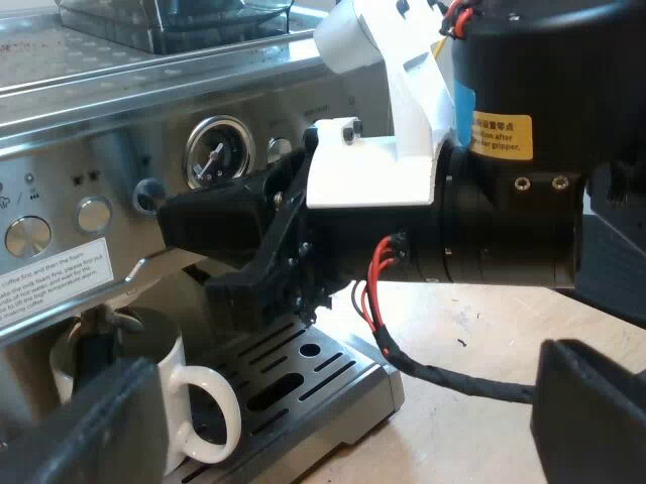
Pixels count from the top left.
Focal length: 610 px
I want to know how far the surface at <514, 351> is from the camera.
It's 632 mm away.
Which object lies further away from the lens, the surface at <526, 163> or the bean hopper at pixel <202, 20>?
It would be the bean hopper at pixel <202, 20>.
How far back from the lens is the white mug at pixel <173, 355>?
I'd say 386 mm.
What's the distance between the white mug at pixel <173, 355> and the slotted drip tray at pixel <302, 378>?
About 149 mm.
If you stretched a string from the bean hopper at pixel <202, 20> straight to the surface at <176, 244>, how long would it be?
My estimate is 154 mm.
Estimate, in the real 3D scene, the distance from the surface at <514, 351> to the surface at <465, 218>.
Around 448 mm.
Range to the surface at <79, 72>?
312 mm, roughly.
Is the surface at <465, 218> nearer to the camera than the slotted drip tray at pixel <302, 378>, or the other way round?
Closer: the surface at <465, 218>
